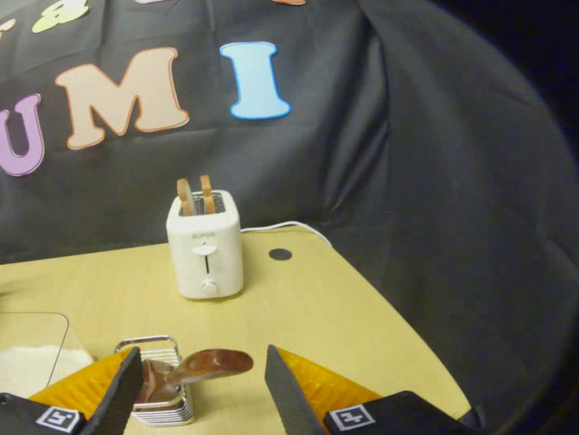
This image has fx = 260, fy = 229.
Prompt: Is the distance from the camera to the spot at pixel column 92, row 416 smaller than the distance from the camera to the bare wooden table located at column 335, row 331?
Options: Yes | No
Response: Yes

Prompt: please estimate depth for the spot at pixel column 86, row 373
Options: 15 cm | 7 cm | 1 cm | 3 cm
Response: 7 cm

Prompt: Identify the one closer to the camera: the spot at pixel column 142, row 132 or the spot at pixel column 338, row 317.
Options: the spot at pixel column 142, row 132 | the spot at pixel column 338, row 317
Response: the spot at pixel column 338, row 317

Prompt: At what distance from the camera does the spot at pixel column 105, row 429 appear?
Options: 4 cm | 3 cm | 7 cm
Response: 4 cm

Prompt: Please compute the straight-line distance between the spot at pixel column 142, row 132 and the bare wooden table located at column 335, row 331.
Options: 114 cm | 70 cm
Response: 70 cm

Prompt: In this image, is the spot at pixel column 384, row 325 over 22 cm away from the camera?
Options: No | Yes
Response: Yes

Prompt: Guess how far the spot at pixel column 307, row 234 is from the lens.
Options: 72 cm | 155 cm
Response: 72 cm

